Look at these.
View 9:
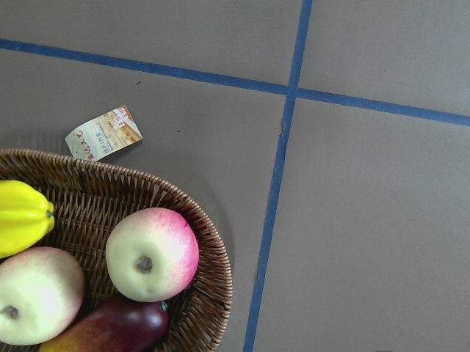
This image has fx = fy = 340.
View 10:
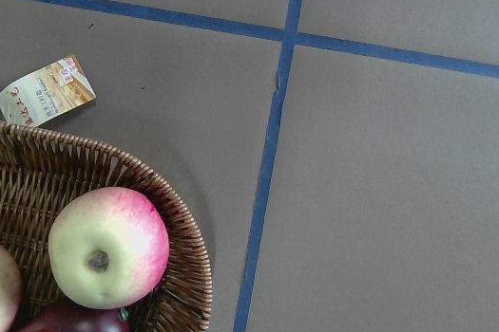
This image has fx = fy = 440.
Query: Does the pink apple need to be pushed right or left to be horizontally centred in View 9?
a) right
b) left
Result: a)
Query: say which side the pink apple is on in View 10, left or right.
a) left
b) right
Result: a)
